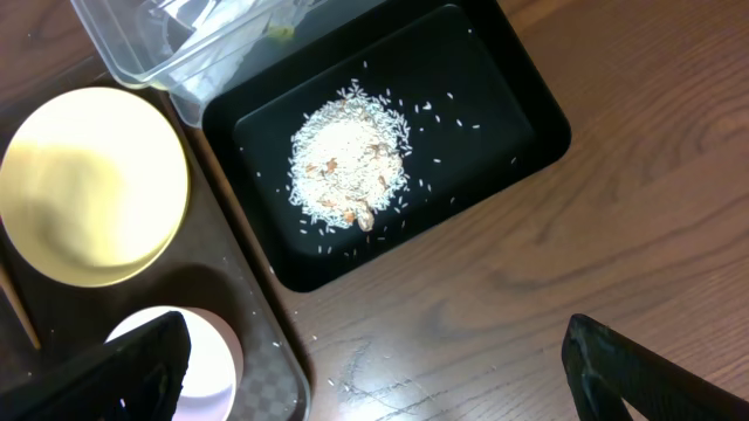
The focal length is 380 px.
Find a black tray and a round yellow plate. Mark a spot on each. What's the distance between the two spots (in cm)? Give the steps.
Black tray: at (438, 47), depth ≈ 35.2 cm
Round yellow plate: at (95, 185), depth ≈ 36.9 cm
Offset in the image plane ≈ 35.6 cm
Depth offset = 36.9 − 35.2 = 1.7 cm
Distance = √(offset in the image plane² + depth offset²) = √(35.6² + 1.7²) = 35.6 cm
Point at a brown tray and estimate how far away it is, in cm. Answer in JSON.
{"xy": [199, 276], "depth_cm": 35.9}
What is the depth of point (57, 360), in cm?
36.4
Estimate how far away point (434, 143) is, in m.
0.35
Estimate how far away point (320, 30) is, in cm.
34.4
